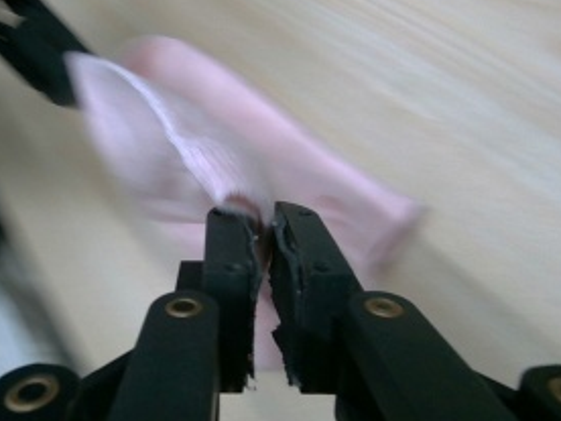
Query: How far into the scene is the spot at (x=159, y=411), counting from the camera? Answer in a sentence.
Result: The spot at (x=159, y=411) is at a depth of 0.047 m.
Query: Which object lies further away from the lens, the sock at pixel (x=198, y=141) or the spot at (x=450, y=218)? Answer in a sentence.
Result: Depth comparison of the sock at pixel (x=198, y=141) and the spot at (x=450, y=218): the farther is the spot at (x=450, y=218).
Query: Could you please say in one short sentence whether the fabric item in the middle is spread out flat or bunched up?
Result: It is bunched up rather than spread out flat.
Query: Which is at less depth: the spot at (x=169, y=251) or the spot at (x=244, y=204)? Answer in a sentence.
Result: Of the spot at (x=169, y=251) and the spot at (x=244, y=204), the shallower in depth is the spot at (x=244, y=204).
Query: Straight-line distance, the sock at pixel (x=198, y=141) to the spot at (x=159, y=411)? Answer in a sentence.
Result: Measured point to point, the sock at pixel (x=198, y=141) and the spot at (x=159, y=411) are 0.071 m apart.
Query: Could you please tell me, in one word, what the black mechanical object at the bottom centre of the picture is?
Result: Gripper
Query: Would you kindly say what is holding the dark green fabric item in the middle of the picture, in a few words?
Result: The fabric is actually pale pink; black jaws hold it.
